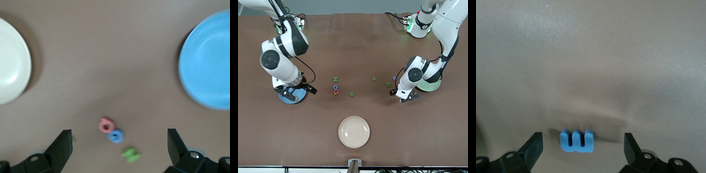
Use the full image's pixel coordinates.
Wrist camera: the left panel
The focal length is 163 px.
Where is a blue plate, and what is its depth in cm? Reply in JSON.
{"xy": [223, 59], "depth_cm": 34.4}
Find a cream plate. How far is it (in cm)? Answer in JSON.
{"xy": [8, 68], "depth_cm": 37.3}
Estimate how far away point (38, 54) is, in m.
0.37
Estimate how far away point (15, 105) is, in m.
0.40
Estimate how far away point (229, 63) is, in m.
0.34
